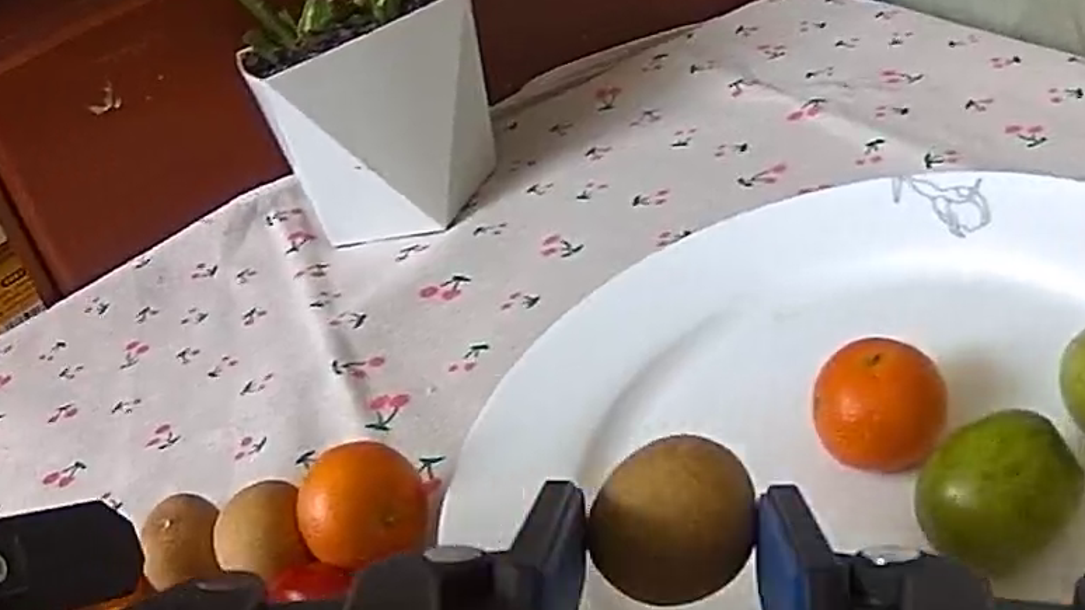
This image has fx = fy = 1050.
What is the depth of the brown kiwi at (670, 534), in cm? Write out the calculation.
True size ≈ 2.3 cm
Edge pixels: (666, 607), (676, 435)
Size in the image = √((676 - 666)² + (607 - 435)²) = 172 px
Distance from the camera = focal length × true size / size in the image = 1050 × 2.3 / 172 = 14.0 cm
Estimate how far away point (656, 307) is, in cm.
28.5
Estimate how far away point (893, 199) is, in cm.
29.4
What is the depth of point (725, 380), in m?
0.261
